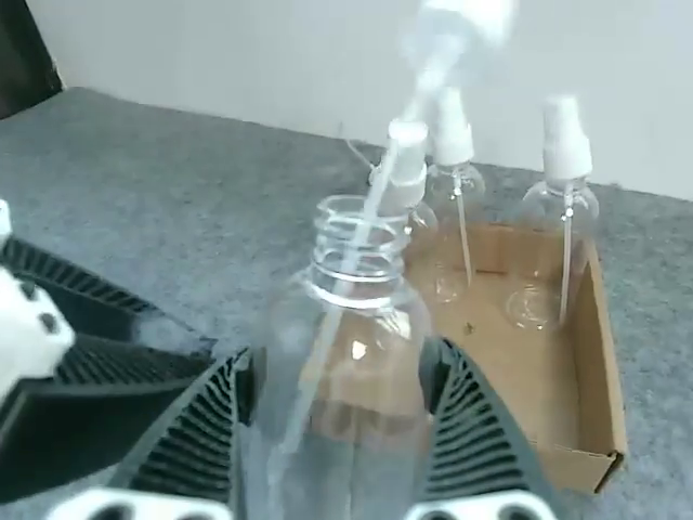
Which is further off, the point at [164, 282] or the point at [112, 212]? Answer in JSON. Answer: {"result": "point at [112, 212]"}
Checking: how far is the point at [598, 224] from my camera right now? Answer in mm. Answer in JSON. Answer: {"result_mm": 389}
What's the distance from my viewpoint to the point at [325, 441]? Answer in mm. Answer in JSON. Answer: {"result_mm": 103}
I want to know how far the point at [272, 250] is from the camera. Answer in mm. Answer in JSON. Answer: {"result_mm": 387}
